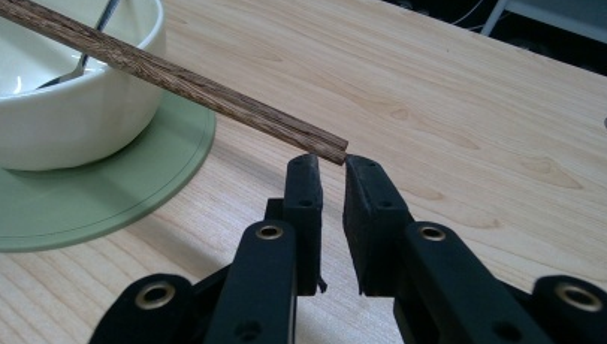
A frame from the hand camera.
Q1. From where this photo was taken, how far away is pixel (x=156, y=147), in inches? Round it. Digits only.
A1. 7

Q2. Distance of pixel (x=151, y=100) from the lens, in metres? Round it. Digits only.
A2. 0.16

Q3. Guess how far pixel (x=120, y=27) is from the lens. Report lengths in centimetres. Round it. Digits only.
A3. 19

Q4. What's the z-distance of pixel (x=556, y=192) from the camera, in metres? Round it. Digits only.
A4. 0.20

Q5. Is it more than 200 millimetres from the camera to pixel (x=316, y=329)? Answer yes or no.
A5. no

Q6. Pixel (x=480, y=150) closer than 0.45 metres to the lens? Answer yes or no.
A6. yes

